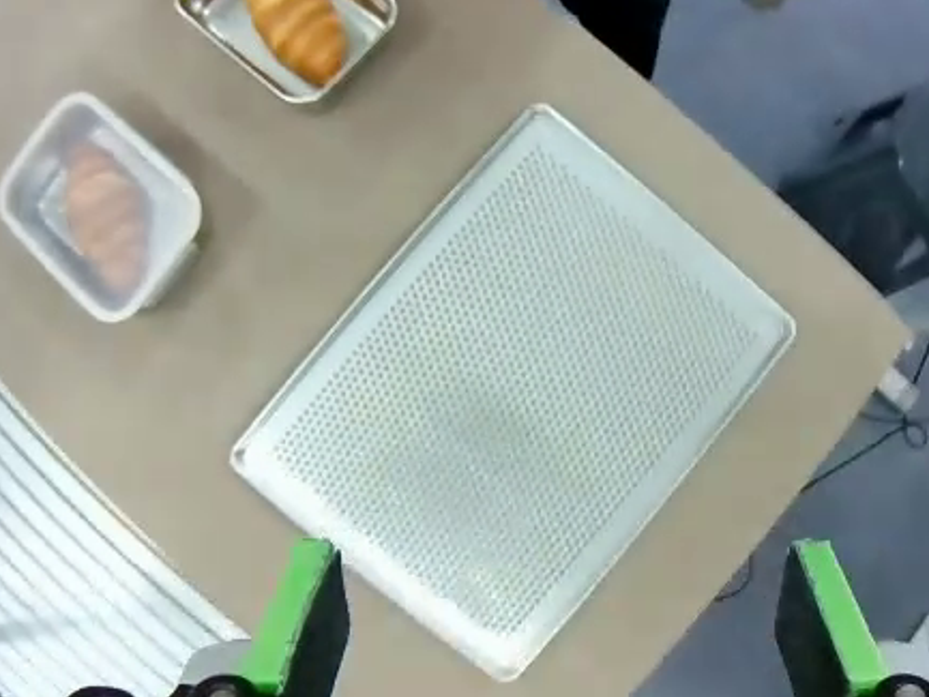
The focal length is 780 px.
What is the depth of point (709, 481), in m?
0.661
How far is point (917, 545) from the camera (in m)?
1.623
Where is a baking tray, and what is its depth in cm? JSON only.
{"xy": [518, 391], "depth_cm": 64.6}
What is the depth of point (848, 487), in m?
1.616
